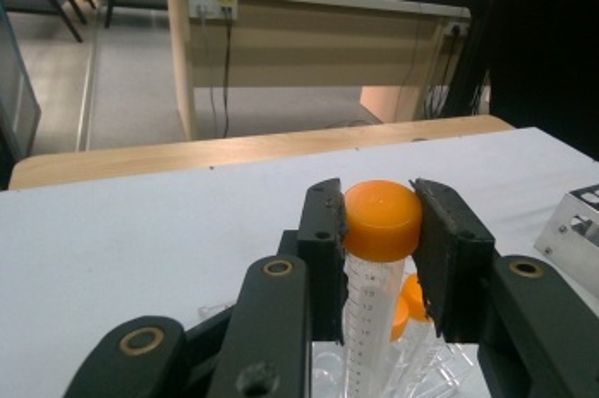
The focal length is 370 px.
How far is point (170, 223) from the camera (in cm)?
35.0
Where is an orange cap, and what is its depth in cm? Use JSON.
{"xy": [381, 201], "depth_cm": 9.9}
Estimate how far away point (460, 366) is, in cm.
27.6
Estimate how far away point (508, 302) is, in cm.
6.4
